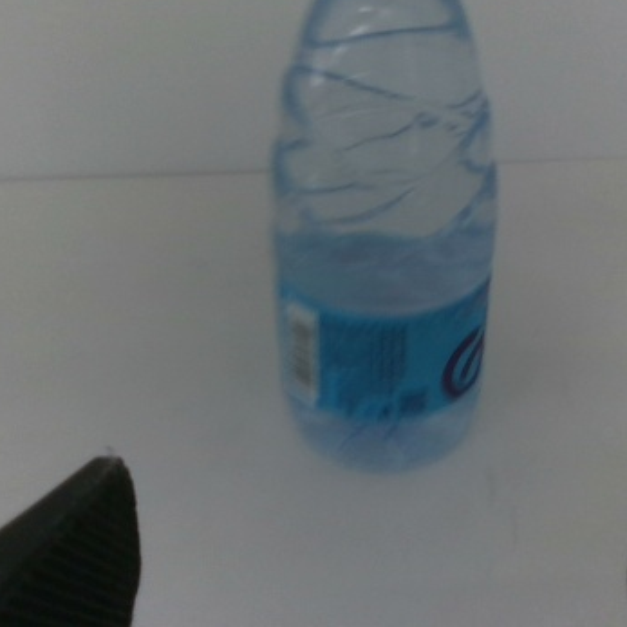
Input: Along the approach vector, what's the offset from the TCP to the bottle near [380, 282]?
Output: 10.7 centimetres
